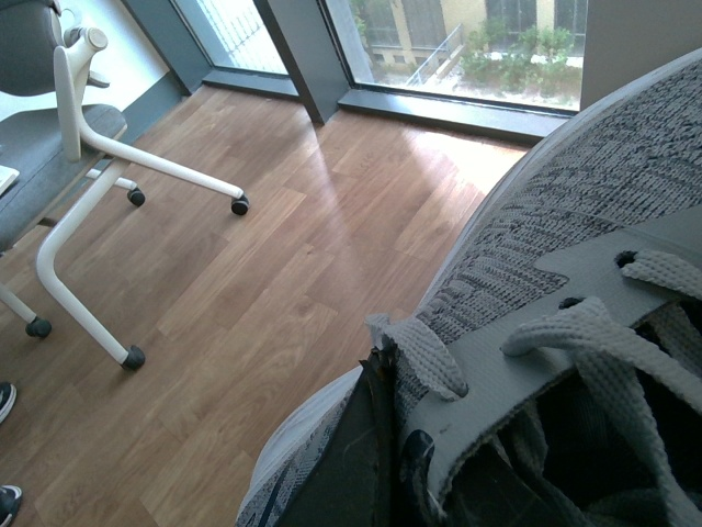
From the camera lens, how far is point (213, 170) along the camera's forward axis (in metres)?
1.488

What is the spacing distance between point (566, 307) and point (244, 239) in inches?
46.39

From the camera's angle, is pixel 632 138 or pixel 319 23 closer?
pixel 632 138

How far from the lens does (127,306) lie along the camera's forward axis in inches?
47.21

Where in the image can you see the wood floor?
(275,276)

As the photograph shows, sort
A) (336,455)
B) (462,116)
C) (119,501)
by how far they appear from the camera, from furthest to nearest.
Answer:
(462,116)
(119,501)
(336,455)

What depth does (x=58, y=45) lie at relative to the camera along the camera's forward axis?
0.770 meters

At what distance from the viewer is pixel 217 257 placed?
3.925 ft

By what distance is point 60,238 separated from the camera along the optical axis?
0.902 metres

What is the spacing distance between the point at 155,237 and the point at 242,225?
32.6 centimetres

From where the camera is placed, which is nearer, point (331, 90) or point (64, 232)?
point (64, 232)

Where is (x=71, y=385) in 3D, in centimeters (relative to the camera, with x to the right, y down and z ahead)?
(-69.9, 29.1, 108.7)

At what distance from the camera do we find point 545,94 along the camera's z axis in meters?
1.101

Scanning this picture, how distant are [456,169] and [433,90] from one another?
37.6 centimetres

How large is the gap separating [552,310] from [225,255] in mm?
1176

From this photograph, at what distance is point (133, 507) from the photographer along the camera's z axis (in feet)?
2.753

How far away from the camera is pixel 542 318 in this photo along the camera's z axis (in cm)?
6.9

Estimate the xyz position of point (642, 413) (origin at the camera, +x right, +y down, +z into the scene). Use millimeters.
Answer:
(47, 23, 70)
